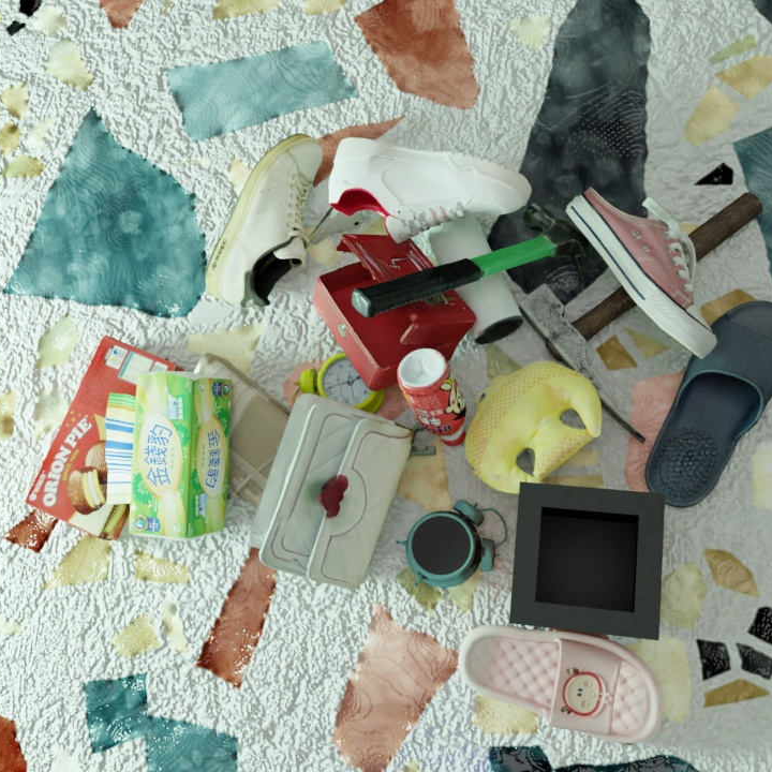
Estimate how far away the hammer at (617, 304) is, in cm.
115.0
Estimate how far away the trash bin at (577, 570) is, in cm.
103.8
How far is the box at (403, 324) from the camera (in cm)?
117.0
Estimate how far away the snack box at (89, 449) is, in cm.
124.7
